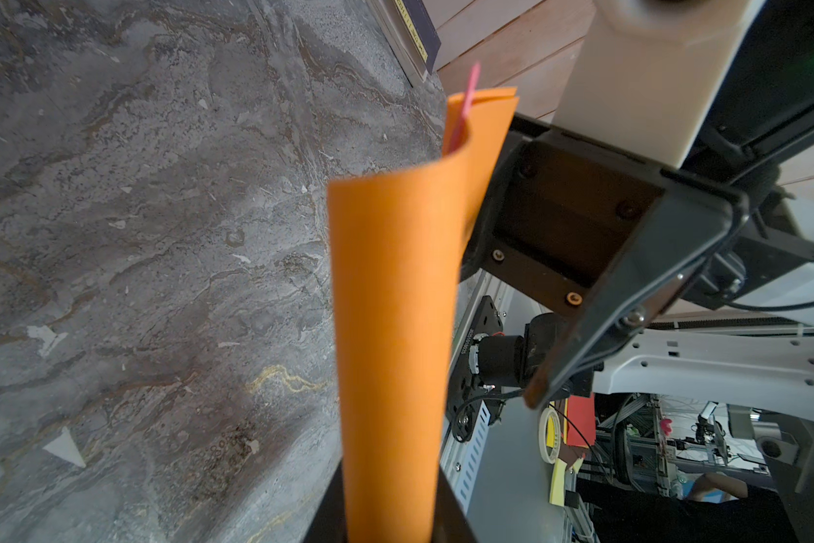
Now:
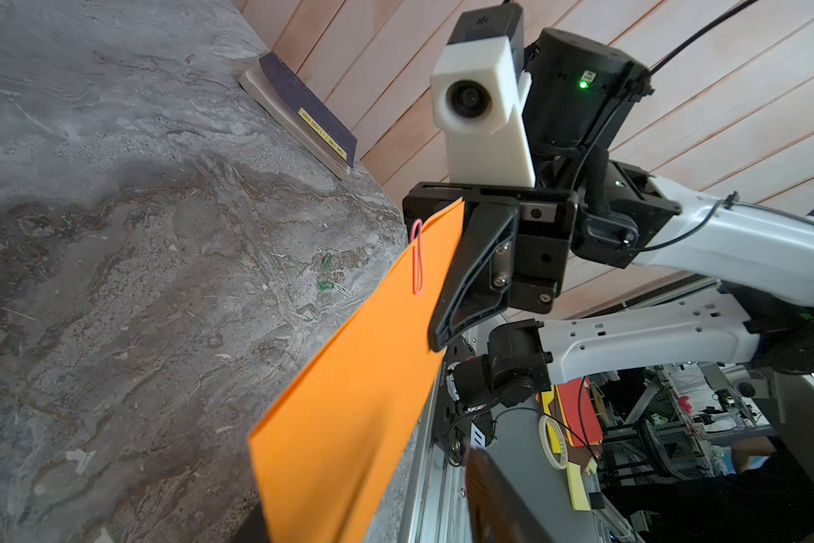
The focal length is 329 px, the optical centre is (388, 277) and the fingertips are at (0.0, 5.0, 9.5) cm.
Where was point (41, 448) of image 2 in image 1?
out of view
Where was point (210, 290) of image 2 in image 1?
[240, 173]
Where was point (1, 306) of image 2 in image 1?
out of view
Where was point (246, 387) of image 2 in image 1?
[261, 302]
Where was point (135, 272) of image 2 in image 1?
[150, 121]
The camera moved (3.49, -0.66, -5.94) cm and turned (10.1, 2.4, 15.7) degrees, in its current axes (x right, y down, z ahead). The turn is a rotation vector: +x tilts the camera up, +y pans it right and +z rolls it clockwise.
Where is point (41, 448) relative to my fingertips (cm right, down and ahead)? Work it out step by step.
Same point in image 1: out of view, so can't triangulate
Estimated depth ≈ 18.3 cm
Right of the camera ≈ -19.4 cm
Down from the camera ≈ 8.9 cm
Offset = (right, down, depth) - fingertips = (-19.4, 8.9, 18.3) - (0.0, 5.0, 9.5) = (-19.4, 3.9, 8.8) cm
If I closed now, would that point be between the fingertips? no
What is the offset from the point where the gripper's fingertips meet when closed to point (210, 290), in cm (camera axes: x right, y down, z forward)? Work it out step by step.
Same point in image 1: (240, 173)
Lens distortion: small, but non-square pixels can throw off triangulation
Estimated depth ≈ 29.0 cm
Right of the camera = (x - centre x) · depth / focal length = (210 - 388) · 29.0 / 329 = -15.7 cm
Down from the camera = (y - centre y) · depth / focal length = (290 - 277) · 29.0 / 329 = 1.1 cm
Offset = (right, down, depth) - fingertips = (-15.7, 1.1, 29.0) - (0.0, 5.0, 9.5) = (-15.7, -3.9, 19.5) cm
If I closed now, would that point be between the fingertips? no
